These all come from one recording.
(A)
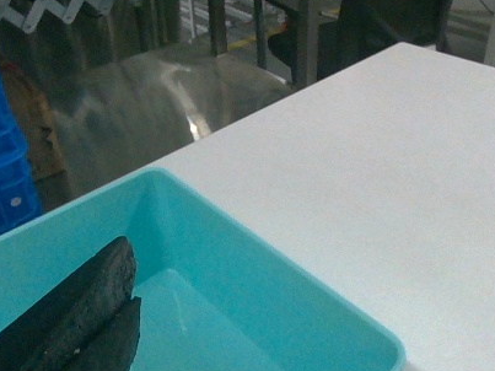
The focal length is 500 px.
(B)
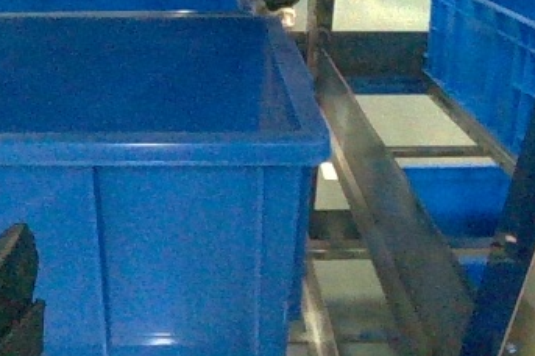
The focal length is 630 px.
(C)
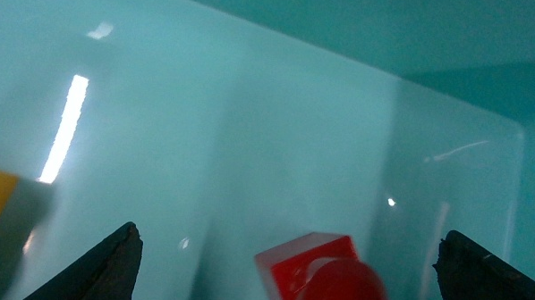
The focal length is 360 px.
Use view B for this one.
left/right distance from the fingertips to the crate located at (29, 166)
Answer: 13.1 centimetres left.
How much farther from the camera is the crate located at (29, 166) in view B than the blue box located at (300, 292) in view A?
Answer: 6.3 centimetres.
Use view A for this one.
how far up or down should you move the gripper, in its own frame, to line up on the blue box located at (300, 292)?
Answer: 16.2 centimetres down.
